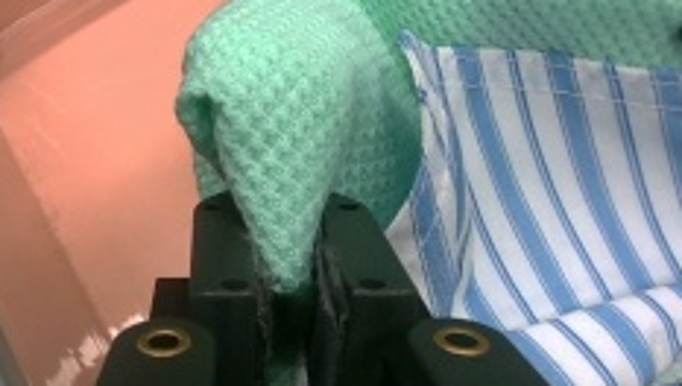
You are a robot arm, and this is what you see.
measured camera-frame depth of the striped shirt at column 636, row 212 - 12.4 cm
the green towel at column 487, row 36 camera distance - 12.4 cm
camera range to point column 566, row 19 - 13.2 cm
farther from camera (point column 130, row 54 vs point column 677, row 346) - point column 130, row 54
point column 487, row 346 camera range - 7.5 cm
